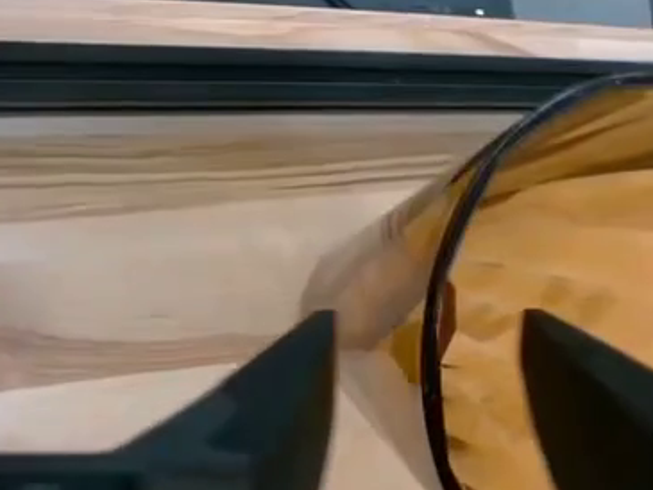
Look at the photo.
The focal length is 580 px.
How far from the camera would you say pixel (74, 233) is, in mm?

approx. 217 mm

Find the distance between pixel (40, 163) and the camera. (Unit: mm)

approx. 216 mm

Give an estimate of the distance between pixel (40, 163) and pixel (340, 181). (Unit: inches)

approx. 4.3 in

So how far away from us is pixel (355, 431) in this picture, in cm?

approx. 23.5 cm

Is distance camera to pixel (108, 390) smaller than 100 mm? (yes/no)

no

